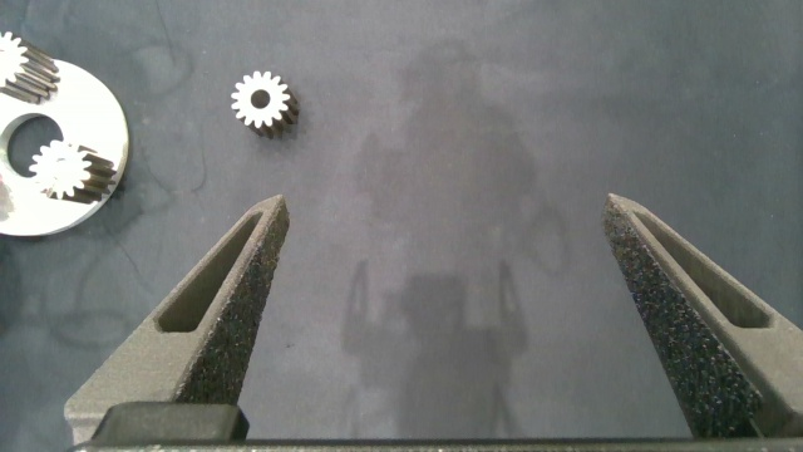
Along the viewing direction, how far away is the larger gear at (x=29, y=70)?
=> 29.4 centimeters.
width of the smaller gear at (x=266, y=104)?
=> 4.0 centimeters.
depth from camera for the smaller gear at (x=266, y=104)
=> 30.0 centimeters.
